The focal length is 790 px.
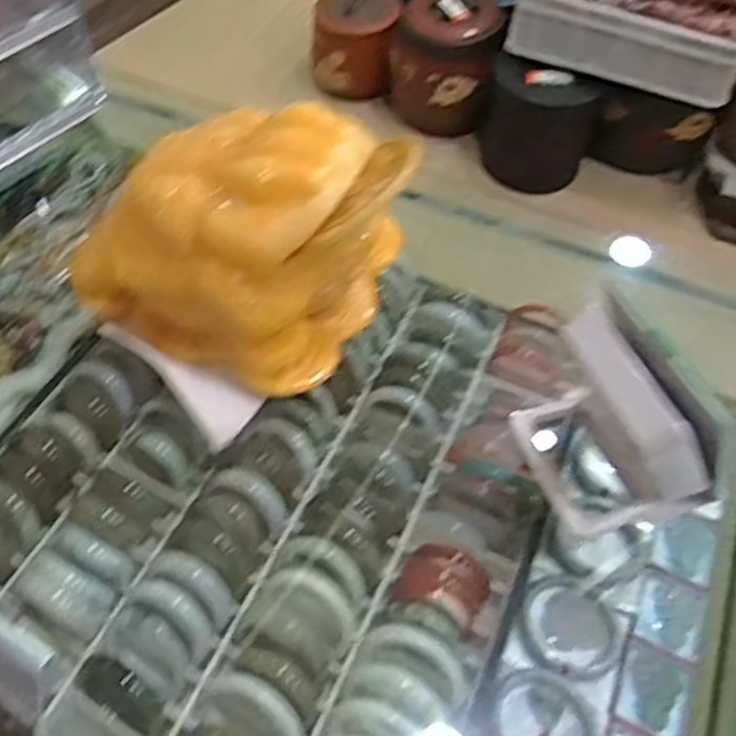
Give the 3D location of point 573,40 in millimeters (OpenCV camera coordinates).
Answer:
(462, -741, 1754)

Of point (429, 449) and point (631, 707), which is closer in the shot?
point (631, 707)

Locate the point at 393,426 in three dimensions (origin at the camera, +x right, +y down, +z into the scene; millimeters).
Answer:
(19, 48, 722)

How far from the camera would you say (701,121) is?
189.7cm

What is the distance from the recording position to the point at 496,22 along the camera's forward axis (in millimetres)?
2003

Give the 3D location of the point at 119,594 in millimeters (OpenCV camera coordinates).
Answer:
(-193, 171, 618)

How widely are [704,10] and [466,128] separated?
23.95 inches

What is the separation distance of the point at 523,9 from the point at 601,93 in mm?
270

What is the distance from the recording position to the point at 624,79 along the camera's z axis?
5.915 ft

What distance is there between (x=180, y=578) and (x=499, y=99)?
159.3 cm

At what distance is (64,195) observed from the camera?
89.2 cm

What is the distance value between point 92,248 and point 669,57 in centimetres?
154.5

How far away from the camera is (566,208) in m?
2.122

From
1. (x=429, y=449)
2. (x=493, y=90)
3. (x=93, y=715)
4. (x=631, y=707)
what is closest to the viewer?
(x=93, y=715)

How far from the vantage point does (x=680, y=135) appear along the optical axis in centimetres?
195.3

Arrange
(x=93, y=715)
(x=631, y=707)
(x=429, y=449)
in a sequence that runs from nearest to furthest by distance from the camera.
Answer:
(x=93, y=715) → (x=631, y=707) → (x=429, y=449)

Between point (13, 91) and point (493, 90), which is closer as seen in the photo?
point (13, 91)

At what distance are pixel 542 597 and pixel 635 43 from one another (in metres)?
1.454

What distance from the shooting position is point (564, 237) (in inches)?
84.69

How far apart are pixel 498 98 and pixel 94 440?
4.955 ft

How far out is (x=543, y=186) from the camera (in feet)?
6.938

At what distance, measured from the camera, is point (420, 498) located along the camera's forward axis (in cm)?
69.3

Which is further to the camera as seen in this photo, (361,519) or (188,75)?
(188,75)
